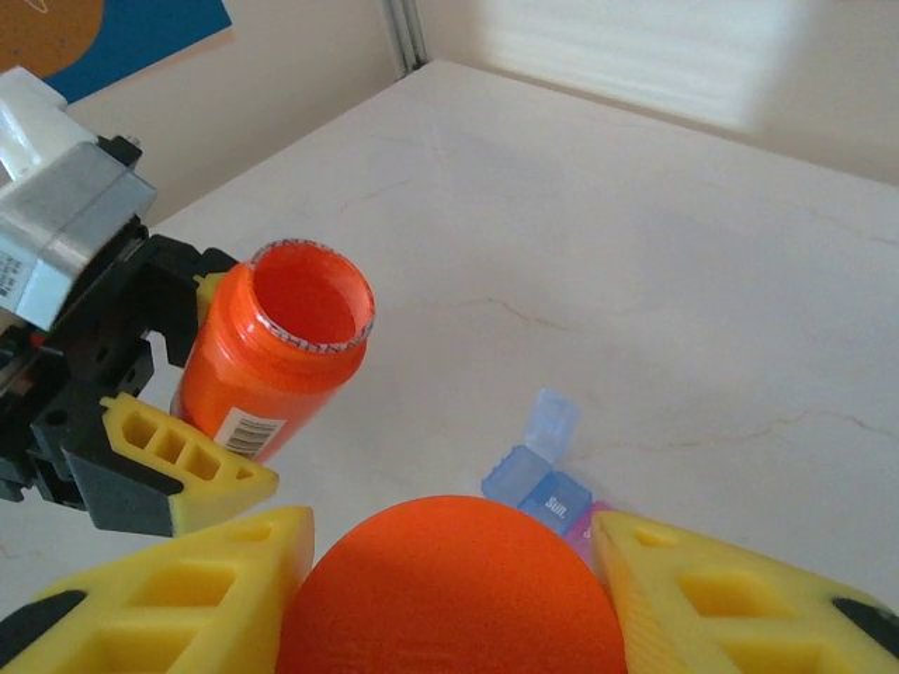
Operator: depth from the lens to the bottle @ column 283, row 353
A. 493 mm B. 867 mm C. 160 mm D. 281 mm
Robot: C. 160 mm
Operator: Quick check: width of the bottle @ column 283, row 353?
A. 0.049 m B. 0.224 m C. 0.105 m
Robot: A. 0.049 m
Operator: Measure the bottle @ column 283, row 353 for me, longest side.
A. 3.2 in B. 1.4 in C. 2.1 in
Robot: A. 3.2 in
